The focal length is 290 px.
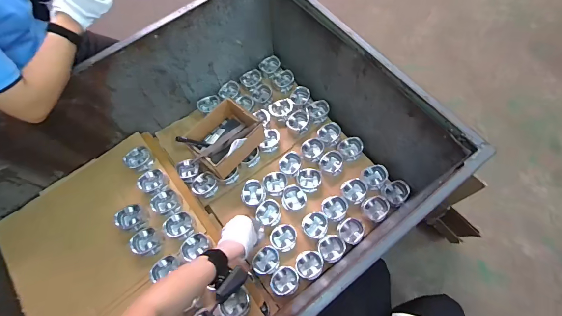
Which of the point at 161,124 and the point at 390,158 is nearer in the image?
the point at 390,158

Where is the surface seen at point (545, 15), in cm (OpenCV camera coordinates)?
(149.1, -80.3, 166.2)

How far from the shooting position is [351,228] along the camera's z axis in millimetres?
863

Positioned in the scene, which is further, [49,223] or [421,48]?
[421,48]

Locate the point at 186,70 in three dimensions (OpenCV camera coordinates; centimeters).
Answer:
(-29.2, -27.3, 91.5)

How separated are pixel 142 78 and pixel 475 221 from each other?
130.9cm

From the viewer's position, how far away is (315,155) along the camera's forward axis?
37.52 inches

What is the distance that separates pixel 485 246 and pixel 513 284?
0.156 metres

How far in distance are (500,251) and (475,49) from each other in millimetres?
1031

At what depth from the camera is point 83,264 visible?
0.785 m

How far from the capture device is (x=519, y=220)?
111.9 centimetres

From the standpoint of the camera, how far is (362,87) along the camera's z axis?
0.758 m

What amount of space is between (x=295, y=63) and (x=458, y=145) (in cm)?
59.6

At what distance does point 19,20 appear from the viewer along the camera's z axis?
2.187ft

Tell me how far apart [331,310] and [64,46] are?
81.0 cm

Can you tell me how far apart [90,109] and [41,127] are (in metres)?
0.122

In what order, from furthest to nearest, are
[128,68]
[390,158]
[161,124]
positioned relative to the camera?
[161,124]
[390,158]
[128,68]

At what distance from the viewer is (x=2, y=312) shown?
109.5 centimetres

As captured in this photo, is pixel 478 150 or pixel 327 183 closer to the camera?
pixel 478 150

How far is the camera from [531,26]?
1.722m

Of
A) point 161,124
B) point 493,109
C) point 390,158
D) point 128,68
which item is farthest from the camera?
point 493,109

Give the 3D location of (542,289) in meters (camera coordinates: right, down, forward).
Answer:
(0.942, 0.473, 1.060)

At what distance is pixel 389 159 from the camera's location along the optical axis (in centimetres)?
90.2
